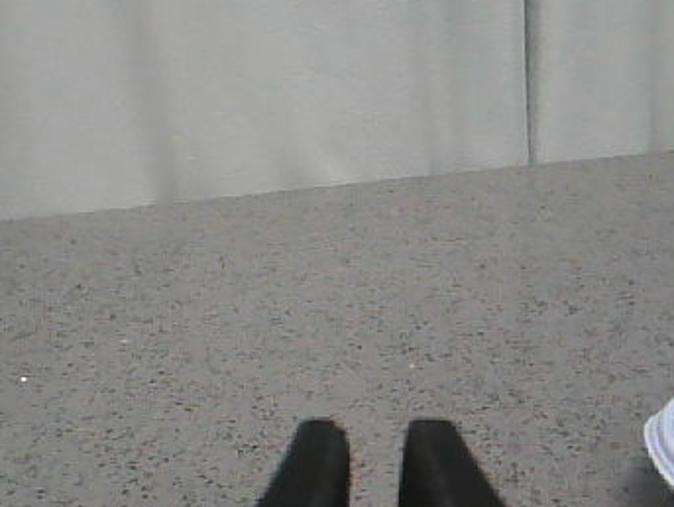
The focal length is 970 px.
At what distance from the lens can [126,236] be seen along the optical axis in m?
0.57

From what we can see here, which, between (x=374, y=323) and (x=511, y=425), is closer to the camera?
(x=511, y=425)

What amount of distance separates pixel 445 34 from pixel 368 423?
0.32 metres

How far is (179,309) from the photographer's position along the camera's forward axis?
0.48 m

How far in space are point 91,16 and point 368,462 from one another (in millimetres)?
337

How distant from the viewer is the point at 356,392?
403mm

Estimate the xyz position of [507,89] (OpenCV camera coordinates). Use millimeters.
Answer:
(113, -109, 633)

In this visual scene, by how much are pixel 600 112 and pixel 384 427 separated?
14.15 inches

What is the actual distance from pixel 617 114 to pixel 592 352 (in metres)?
0.29

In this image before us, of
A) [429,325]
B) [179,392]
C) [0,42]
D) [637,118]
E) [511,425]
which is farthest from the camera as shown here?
[637,118]

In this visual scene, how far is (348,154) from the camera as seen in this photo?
63.1 centimetres

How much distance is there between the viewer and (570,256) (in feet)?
1.69

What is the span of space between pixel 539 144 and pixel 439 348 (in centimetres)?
26.9

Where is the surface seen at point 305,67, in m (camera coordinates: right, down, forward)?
(-0.020, -0.117, 0.607)

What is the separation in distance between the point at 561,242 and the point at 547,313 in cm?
8.7

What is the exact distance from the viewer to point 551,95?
0.64 m

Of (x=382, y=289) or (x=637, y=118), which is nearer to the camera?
(x=382, y=289)

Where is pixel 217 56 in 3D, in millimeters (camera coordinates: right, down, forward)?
(-75, -123, 603)

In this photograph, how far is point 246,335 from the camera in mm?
453

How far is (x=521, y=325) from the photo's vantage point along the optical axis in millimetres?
448

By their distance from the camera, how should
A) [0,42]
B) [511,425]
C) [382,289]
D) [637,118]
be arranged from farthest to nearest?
[637,118] → [0,42] → [382,289] → [511,425]

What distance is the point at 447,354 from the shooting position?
426 millimetres

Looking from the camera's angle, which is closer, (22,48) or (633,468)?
(633,468)
